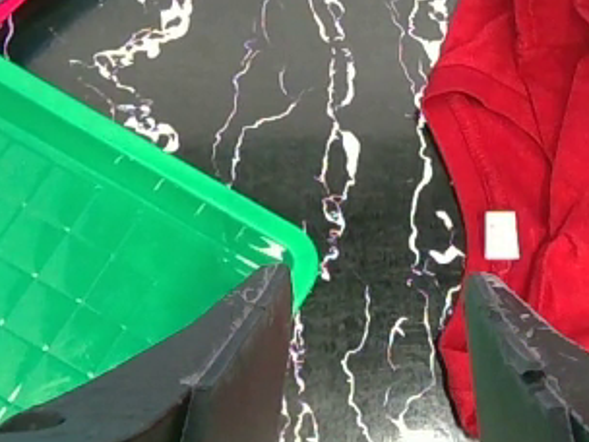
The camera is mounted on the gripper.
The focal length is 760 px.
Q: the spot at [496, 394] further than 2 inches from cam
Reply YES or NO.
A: YES
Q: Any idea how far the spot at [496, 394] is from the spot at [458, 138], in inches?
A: 12.6 inches
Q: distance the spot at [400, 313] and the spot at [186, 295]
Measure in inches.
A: 4.4 inches
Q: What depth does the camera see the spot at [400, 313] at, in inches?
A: 15.7 inches
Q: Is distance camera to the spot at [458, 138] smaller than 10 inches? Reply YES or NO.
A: NO
